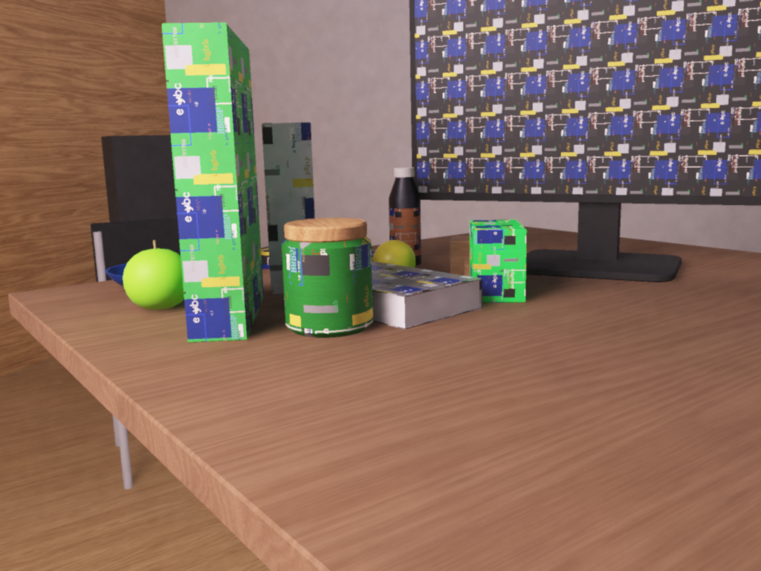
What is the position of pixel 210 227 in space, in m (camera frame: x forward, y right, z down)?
(0.677, -0.159, -0.055)

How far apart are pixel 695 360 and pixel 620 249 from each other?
60.4cm

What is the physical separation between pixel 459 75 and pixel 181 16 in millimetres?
4067

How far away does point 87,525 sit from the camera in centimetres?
218.4

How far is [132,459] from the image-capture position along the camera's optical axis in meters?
2.63

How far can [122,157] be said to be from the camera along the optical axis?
10.427ft

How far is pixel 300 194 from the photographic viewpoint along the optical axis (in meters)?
0.88

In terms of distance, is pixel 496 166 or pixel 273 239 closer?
pixel 273 239

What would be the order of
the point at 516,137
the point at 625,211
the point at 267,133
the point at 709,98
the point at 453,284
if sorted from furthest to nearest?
the point at 625,211 → the point at 516,137 → the point at 709,98 → the point at 267,133 → the point at 453,284

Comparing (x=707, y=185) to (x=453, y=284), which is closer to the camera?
(x=453, y=284)

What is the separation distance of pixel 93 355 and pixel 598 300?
542mm

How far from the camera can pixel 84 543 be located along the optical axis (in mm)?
2083

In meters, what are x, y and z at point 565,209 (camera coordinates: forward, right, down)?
(3.983, 1.024, -0.421)

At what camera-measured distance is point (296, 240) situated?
0.69 metres

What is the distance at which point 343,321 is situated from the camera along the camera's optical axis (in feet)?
2.29

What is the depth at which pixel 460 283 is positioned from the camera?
2.540 feet

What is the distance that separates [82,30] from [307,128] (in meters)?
3.71

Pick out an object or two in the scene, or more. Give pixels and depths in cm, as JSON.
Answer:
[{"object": "box", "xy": [286, 186], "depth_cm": 87.8}, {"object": "bottle", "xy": [406, 211], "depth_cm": 105.9}]
